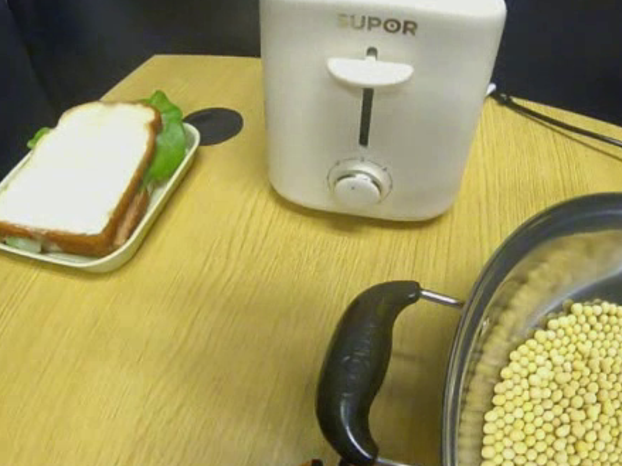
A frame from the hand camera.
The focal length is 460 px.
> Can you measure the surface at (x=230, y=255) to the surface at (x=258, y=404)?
Approximately 4.0 in.
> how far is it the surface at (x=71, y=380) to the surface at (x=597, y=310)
Approximately 11.6 in.
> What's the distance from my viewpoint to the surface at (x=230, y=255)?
Approximately 10.2 in.
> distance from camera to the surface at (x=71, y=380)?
Approximately 7.9 in.
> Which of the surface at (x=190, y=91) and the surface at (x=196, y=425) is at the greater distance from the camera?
The surface at (x=190, y=91).
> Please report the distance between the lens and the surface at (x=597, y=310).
Approximately 8.7 in.
